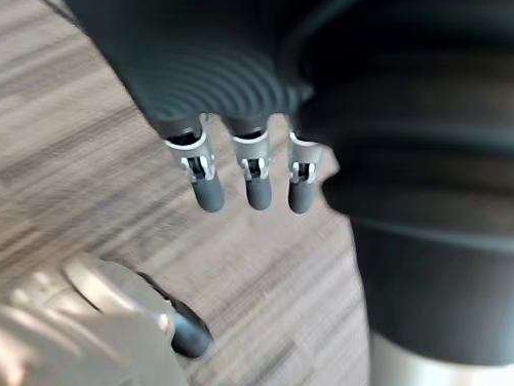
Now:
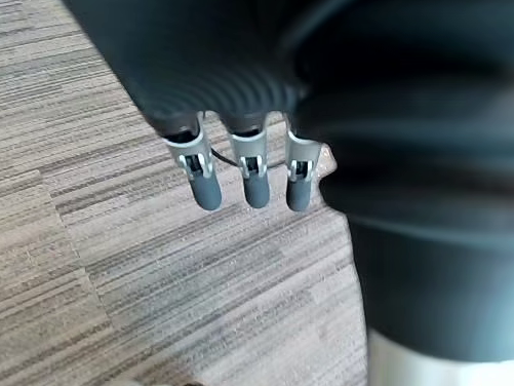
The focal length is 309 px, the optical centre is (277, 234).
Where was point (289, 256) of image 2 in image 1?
hidden
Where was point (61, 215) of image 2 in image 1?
out of view
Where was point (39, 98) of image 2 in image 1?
out of view
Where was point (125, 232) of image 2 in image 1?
[31, 136]
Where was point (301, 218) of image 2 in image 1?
hidden
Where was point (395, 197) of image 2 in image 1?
on the gripper
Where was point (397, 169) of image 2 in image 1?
on the gripper
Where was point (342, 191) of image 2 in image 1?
on the gripper
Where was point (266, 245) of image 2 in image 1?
hidden
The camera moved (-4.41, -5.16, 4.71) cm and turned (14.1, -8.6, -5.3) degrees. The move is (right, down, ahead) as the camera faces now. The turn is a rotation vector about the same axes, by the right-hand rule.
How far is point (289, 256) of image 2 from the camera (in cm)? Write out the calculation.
Same point in image 1: hidden, so can't triangulate
Depth by eye ~ 57.3 cm
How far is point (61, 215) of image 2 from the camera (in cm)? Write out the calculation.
Same point in image 1: out of view, so can't triangulate
Depth by eye ~ 50.2 cm
